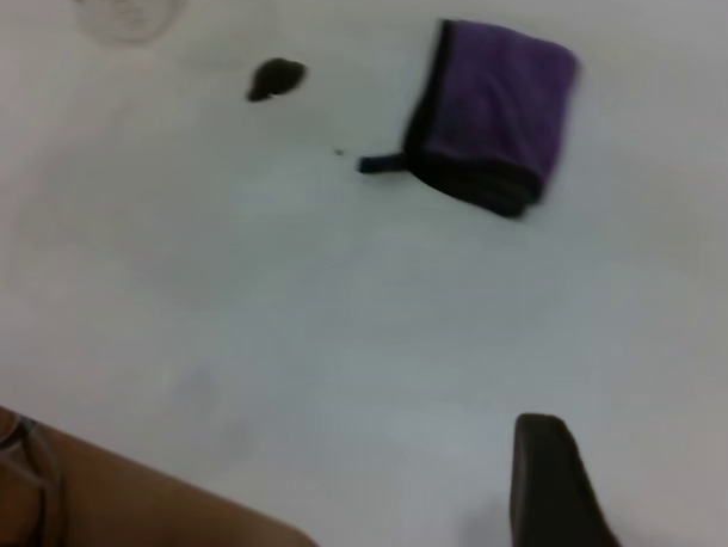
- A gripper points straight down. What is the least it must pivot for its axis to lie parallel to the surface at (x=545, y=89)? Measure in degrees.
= 72
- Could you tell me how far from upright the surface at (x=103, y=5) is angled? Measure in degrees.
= 8
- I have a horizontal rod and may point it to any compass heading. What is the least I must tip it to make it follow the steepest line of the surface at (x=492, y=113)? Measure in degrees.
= 6
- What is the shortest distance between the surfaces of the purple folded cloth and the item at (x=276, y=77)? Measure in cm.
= 8.3
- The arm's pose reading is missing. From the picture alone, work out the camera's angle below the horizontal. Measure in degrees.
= 72
